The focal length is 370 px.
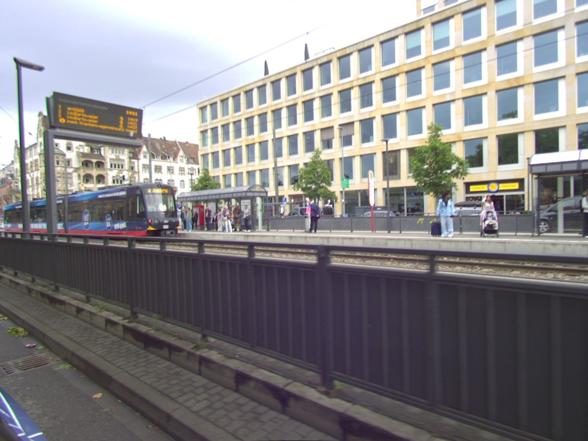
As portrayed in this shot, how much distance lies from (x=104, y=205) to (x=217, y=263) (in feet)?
77.3

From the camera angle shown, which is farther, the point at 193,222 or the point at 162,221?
the point at 193,222

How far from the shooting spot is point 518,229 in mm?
14700

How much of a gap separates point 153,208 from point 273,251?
10.3m

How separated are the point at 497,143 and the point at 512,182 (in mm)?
3425

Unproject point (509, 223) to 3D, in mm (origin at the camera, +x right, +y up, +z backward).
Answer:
(8793, -139, -14888)

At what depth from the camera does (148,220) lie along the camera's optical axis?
2091 cm

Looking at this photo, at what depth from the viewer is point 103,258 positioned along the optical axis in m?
4.68

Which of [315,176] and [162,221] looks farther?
[315,176]

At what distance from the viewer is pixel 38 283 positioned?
23.0ft

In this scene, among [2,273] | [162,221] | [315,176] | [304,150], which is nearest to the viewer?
[2,273]

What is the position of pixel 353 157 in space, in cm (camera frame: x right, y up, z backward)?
(664, 680, -4091)

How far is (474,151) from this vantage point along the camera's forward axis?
37982mm

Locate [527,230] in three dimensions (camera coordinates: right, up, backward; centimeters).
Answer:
(927, -40, -1449)

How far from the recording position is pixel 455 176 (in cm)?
3332

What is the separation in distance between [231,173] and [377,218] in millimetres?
38992

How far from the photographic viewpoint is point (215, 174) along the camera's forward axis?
57.3 meters

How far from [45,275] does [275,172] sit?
118ft

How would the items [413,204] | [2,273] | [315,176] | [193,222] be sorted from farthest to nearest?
[413,204] → [315,176] → [193,222] → [2,273]

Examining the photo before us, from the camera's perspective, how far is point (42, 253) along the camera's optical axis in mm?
6594

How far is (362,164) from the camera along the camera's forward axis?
133 ft

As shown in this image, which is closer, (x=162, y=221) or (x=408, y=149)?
(x=162, y=221)

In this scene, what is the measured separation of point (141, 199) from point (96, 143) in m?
14.8
